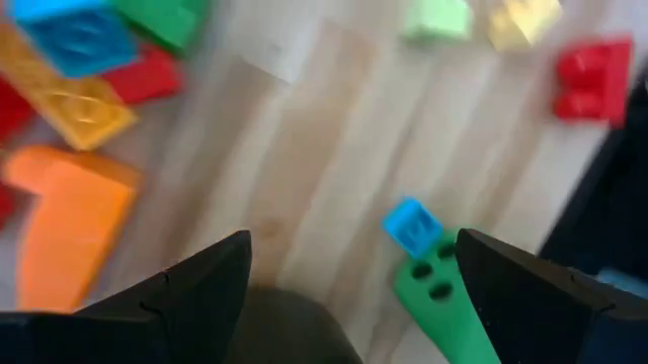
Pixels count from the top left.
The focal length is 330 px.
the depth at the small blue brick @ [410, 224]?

around 9.6 in

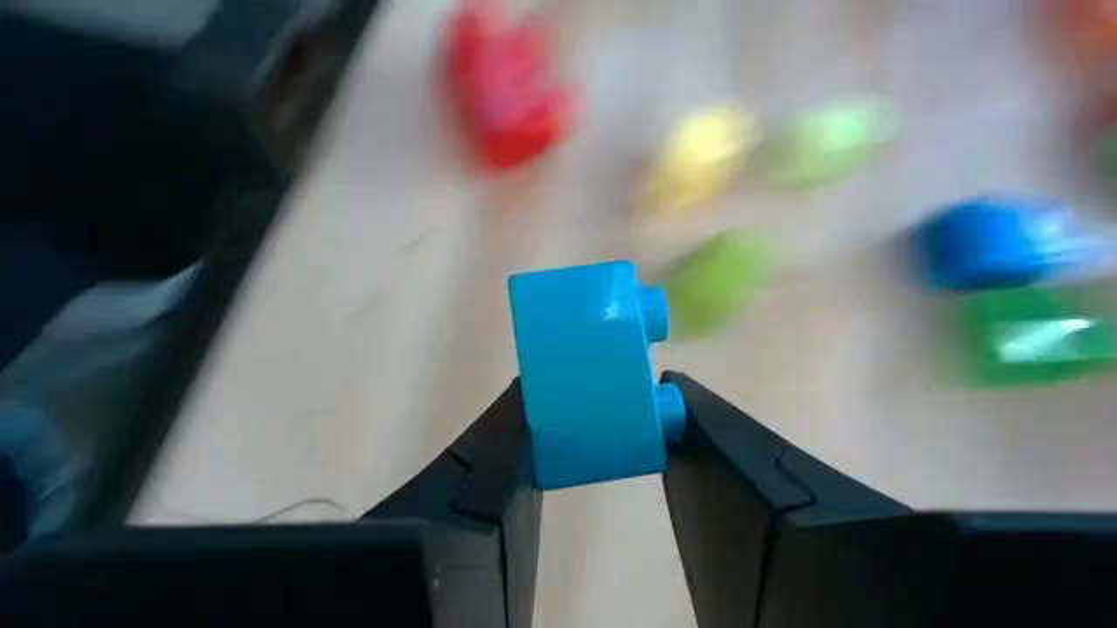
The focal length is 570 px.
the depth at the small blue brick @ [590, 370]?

around 3.4 in

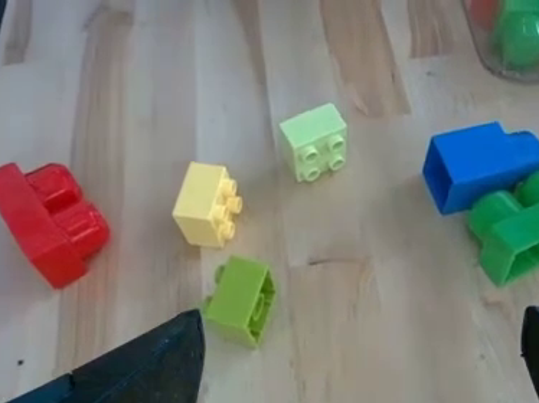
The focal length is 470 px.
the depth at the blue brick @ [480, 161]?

around 9.4 in

